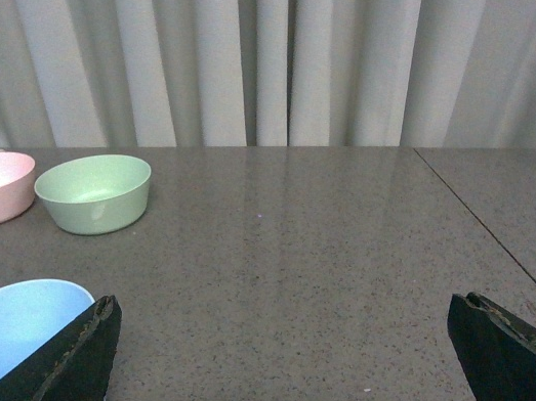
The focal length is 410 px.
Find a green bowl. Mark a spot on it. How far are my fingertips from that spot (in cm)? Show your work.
Where the fingertips would meet: pixel (272, 303), depth ≈ 10.0 cm
Green bowl: pixel (104, 203), depth ≈ 39.4 cm
Ahead = object depth − fingertip depth = 39.4 − 10.0 = 29.4 cm
Right of the fingertips ≈ -14.0 cm
Down from the fingertips ≈ -3.2 cm
Total distance = √(ahead² + right² + down²) = √(29.4² + (-14.0)² + (-3.2)²) = 32.7 cm
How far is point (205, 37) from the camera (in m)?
0.57
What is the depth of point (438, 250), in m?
0.39
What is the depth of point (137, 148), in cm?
63.7
